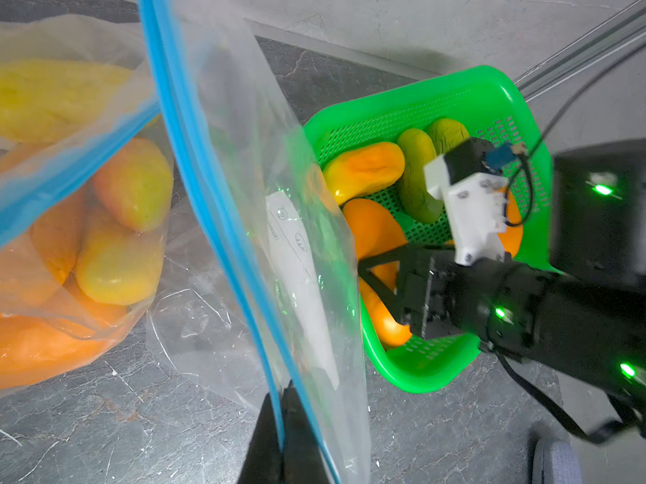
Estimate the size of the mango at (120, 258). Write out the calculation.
Physical size ~ 4.7 cm
Endpoints: (109, 303), (128, 229)
Apparent size = sqrt((128 - 109)**2 + (303 - 229)**2) = 76 px
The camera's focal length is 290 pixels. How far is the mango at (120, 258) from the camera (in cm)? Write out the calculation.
Depth = focal length * physical size / apparent size = 290 * 4.7 / 76 = 17.9 cm
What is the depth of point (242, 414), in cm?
29.1
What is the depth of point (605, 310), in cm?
15.0
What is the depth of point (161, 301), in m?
0.28
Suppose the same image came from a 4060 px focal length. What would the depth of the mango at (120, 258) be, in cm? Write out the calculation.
Depth = focal length * physical size / apparent size = 4060 * 4.7 / 76 = 251.1 cm
